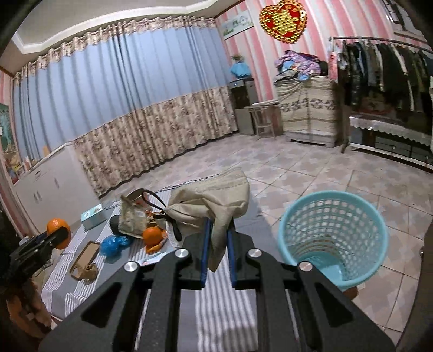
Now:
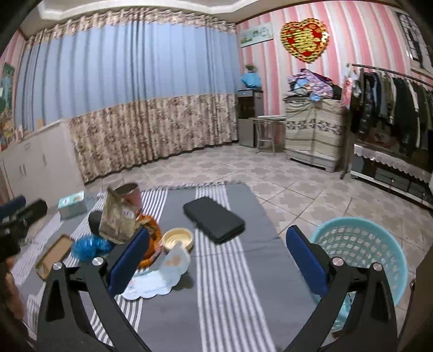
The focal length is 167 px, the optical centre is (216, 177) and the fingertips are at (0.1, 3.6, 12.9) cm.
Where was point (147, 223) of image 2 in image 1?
[155, 218]
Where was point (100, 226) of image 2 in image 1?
[119, 225]
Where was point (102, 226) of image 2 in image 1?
[121, 225]
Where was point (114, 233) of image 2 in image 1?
[130, 229]
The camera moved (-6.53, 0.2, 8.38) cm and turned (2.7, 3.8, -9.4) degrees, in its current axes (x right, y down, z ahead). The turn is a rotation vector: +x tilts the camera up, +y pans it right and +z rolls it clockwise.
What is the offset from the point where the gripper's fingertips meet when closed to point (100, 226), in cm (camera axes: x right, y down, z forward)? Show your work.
Match in image 1: (119, 225)
Lens distortion: too large to triangulate
Estimated depth ≈ 23.9 cm
Right of the camera ≈ -21.0 cm
Down from the camera ≈ 8.7 cm
Offset = (right, down, depth) - fingertips = (-21.0, 8.7, 23.9) - (0.1, 3.6, 12.9) = (-21.1, 5.1, 11.0) cm
Would closing now pinch that exact spot? no
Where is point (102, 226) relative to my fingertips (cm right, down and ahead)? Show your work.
Match in image 1: (121, 225)
Lens distortion: too large to triangulate
Estimated depth ≈ 24.3 cm
Right of the camera ≈ -20.8 cm
Down from the camera ≈ 8.8 cm
Offset = (right, down, depth) - fingertips = (-20.8, 8.8, 24.3) - (0.1, 3.6, 12.9) = (-20.9, 5.2, 11.4) cm
Would closing now pinch that exact spot? no
